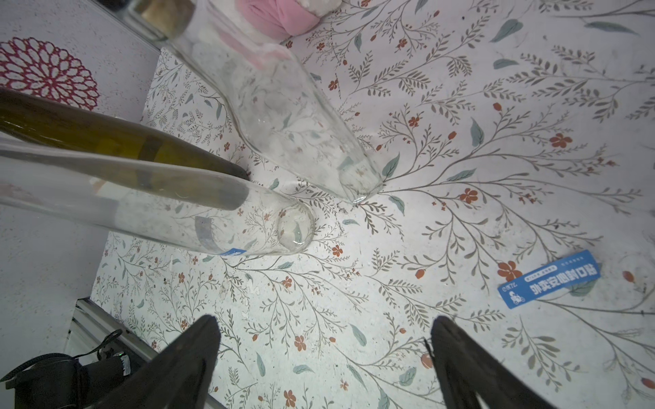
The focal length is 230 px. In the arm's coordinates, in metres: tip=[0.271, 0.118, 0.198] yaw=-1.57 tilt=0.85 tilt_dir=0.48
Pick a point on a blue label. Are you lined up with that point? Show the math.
Blue label: pixel (574, 270)
Where the gripper would land if it went straight down: (404, 291)
Error right in the picture: about 0.145 m
Error up in the picture: about 0.023 m
Picture right, in the arm's axes = (cos(yaw), sin(yaw)) = (cos(-1.57), sin(-1.57)) = (0.001, -1.000)
Picture up, in the arm's axes = (-sin(yaw), cos(yaw)) = (1.000, 0.001)
Move = error right * picture right + error up * picture up = 0.145 * (0.001, -1.000) + 0.023 * (1.000, 0.001) = (0.023, -0.145) m
Goal = tip + move = (0.271, 0.118) + (0.023, -0.145) = (0.294, -0.027) m
Length of the move = sqrt(0.023^2 + (-0.145)^2) = 0.147 m
Lined up (within 0.02 m)? 0.147 >= 0.02, so no
